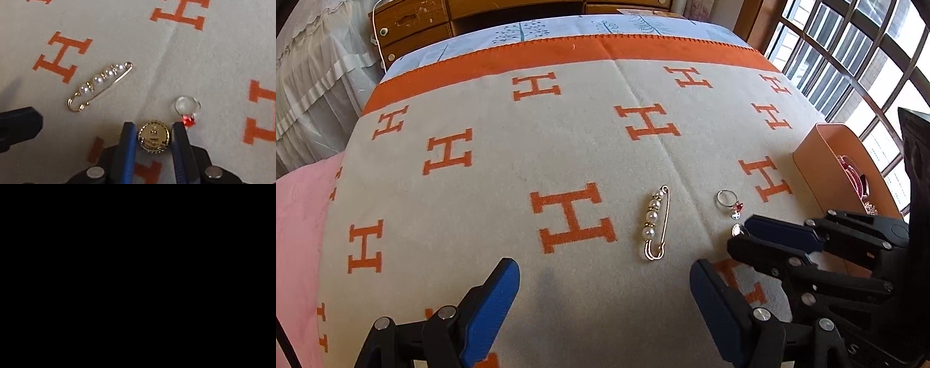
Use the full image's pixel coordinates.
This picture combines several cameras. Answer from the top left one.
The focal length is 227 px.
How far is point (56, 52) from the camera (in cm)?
18.5
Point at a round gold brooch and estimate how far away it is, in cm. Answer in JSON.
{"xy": [154, 137], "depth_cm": 12.4}
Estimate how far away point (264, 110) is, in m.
0.130
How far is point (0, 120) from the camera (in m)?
0.089
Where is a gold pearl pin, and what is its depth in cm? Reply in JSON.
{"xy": [101, 86], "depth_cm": 15.7}
